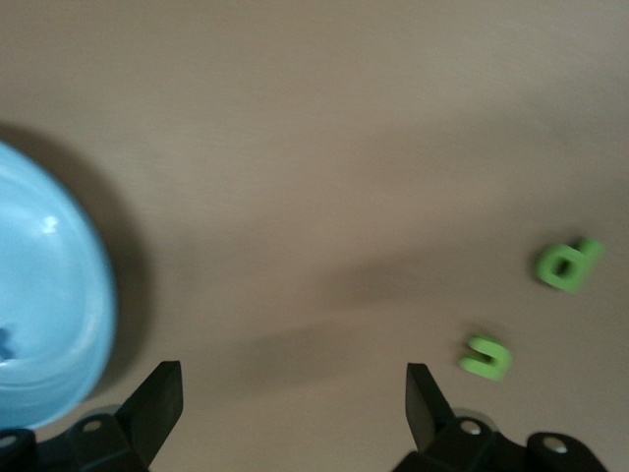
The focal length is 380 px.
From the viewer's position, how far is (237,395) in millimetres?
260

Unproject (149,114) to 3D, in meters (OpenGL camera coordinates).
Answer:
(-0.098, 0.073, -0.221)

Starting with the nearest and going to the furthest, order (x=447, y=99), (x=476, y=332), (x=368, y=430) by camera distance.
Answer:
(x=447, y=99) → (x=476, y=332) → (x=368, y=430)

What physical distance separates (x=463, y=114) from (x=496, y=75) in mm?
26

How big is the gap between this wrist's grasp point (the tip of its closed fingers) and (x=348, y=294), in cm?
8.4

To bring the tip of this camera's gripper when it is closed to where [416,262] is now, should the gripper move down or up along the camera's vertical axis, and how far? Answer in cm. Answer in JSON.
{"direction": "up", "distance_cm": 4.9}

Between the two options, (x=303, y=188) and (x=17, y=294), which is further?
(x=17, y=294)

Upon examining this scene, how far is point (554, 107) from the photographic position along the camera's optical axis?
20.4 cm

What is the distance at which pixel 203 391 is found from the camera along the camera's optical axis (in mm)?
261

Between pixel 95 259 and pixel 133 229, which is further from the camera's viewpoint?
pixel 133 229

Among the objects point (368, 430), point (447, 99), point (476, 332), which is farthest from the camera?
point (368, 430)

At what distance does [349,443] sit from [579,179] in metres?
0.221

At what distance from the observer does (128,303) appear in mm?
249

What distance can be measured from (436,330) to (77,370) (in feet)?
0.760

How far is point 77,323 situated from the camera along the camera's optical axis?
0.245m

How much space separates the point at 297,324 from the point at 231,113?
13.5 cm

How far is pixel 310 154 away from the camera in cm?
21.9

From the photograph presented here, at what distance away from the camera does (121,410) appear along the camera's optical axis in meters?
0.117

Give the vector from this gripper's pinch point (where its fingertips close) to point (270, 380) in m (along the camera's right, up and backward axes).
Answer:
(-0.021, -0.032, -0.091)

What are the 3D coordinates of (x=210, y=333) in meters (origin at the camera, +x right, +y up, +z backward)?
(-0.070, -0.062, -0.250)

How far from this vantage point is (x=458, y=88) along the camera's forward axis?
0.206 metres

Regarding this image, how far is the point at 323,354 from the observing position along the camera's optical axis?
24.8 cm

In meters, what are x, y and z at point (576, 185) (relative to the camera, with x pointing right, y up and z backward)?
(0.145, 0.031, -0.212)

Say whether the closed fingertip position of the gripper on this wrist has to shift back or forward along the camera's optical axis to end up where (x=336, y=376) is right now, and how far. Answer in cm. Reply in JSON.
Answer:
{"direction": "forward", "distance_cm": 8.7}

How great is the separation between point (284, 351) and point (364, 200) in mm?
111

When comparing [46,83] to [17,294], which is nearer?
[46,83]

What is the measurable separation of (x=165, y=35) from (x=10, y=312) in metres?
0.205
